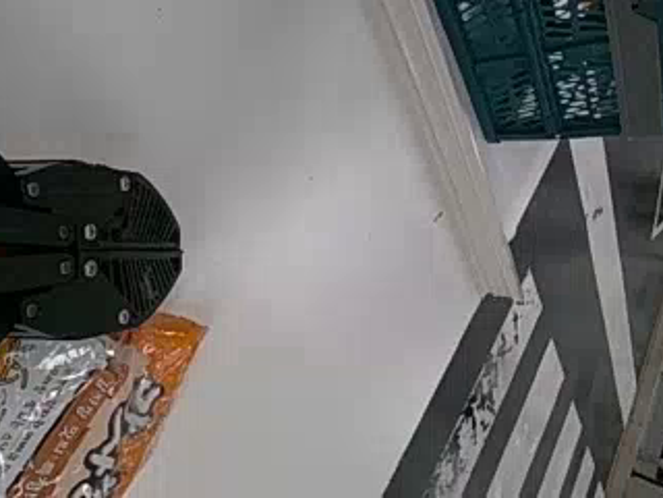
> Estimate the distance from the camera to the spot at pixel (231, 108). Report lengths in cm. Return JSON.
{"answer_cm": 25.9}
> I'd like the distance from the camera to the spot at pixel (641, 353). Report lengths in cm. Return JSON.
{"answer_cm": 549.3}
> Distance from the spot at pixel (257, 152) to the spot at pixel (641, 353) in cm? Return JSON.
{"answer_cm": 657.7}
